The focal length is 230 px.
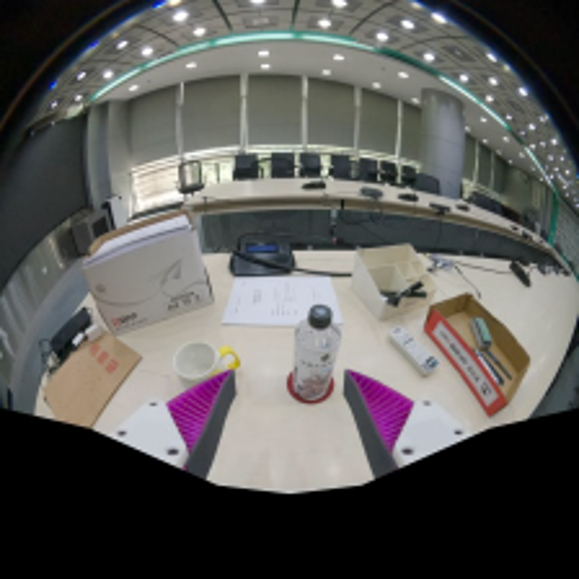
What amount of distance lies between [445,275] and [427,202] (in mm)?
1583

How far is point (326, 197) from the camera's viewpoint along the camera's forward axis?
163.0 cm

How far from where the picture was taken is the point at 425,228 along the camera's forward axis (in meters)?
1.843

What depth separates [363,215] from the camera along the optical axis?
1.751 m

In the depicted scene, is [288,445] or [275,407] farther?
[275,407]

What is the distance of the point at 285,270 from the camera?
718 mm

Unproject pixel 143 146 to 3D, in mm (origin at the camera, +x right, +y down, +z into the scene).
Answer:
(-3151, -3039, 3248)

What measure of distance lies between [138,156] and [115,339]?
501.6 cm

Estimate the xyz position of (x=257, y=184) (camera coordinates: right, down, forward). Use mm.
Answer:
(-330, -1012, 2034)

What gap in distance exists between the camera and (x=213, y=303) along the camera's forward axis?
0.594 meters

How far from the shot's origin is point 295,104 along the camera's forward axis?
3.634 meters

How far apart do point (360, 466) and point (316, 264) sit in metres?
0.623

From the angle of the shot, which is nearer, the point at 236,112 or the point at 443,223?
the point at 443,223

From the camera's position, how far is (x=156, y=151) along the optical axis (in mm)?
3440

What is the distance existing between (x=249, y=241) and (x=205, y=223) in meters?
1.243

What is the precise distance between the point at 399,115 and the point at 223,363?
6548 millimetres

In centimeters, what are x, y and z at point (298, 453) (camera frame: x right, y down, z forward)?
(1.2, 26.7, 29.1)

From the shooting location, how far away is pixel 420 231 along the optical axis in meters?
1.864

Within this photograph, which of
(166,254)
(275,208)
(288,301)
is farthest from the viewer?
(275,208)

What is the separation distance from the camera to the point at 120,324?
46.0 cm

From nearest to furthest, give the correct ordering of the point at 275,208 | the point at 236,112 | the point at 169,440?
the point at 169,440, the point at 275,208, the point at 236,112

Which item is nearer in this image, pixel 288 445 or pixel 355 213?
pixel 288 445

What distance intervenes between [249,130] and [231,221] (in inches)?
133.78
